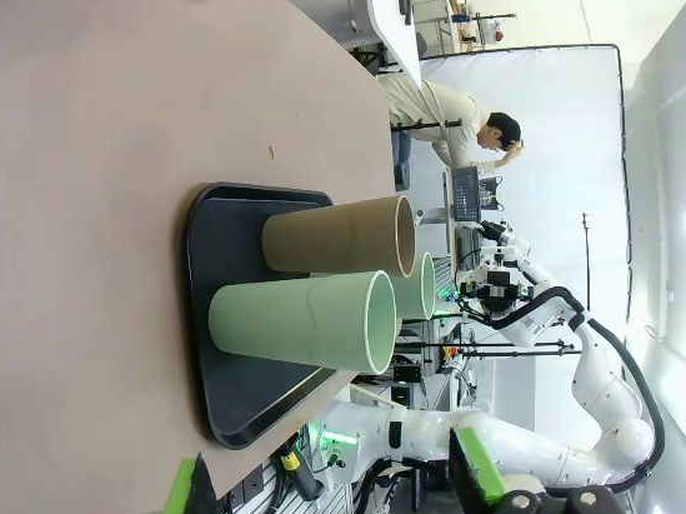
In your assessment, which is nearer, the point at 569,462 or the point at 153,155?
the point at 153,155

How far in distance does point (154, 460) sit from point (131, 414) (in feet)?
0.163

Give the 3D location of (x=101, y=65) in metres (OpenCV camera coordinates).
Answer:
(-0.168, -0.136, 0.268)

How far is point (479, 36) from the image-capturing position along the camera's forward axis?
11.964 feet

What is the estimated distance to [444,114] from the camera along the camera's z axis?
228.3 centimetres

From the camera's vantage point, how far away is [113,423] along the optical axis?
0.933 ft

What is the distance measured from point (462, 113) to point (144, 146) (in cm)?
219.8

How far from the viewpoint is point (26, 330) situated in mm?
223

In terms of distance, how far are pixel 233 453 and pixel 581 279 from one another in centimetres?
343.8

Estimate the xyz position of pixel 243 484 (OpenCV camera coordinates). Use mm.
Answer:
(-161, 365, 654)

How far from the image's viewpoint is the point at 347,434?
2.907 ft

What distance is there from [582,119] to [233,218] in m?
3.383

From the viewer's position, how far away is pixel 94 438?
266mm

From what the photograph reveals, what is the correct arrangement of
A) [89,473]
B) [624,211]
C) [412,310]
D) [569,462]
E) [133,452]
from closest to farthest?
[89,473]
[133,452]
[412,310]
[569,462]
[624,211]

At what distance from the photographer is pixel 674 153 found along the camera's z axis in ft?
9.827

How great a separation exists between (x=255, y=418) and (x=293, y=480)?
0.418 metres

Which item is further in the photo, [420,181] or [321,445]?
[420,181]

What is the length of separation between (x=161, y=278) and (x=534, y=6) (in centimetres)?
436.3

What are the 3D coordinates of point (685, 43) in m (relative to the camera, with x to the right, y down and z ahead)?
(2.657, -1.703, 2.518)

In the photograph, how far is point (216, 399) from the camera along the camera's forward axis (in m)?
0.394

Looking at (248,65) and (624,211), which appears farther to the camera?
(624,211)

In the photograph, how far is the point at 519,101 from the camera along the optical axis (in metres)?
3.137

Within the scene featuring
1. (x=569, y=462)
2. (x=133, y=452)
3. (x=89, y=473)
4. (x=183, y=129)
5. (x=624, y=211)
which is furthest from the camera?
(x=624, y=211)
